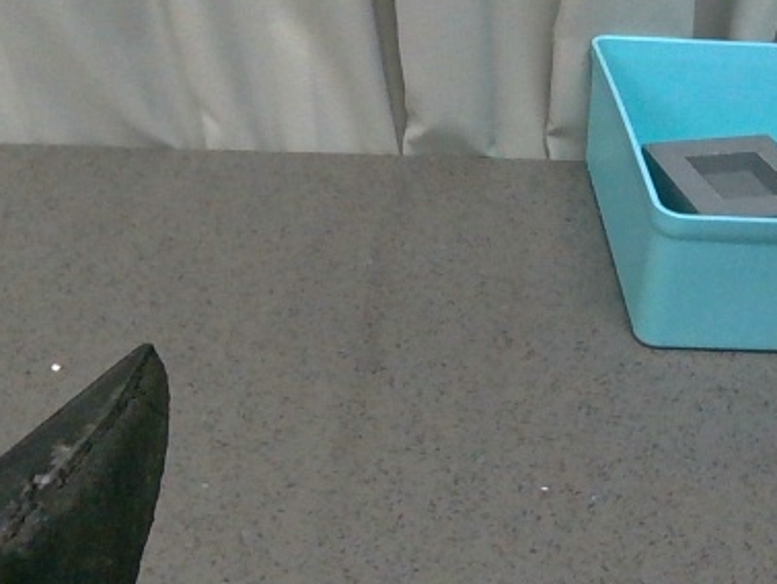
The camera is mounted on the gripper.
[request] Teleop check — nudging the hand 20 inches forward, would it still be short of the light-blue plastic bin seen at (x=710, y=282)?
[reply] No.
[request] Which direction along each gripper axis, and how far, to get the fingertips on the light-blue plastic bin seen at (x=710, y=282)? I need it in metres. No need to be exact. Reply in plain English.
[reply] The TCP reaches the light-blue plastic bin seen at (x=710, y=282) after a tool-frame translation of 0.15 metres right, 0.19 metres down and 0.29 metres forward.
